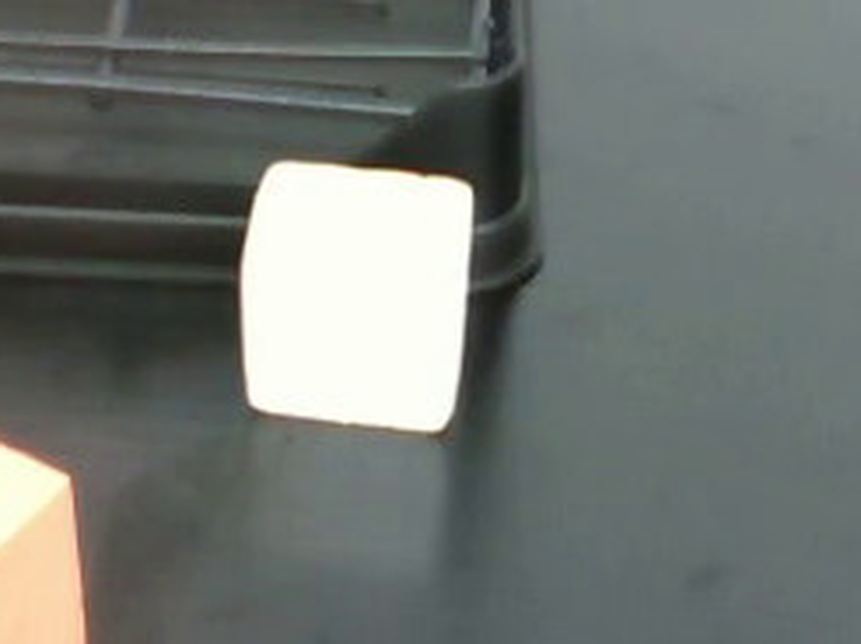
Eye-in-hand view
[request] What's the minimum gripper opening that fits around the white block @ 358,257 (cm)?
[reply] 3.6 cm
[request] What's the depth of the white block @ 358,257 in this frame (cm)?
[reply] 33.8 cm
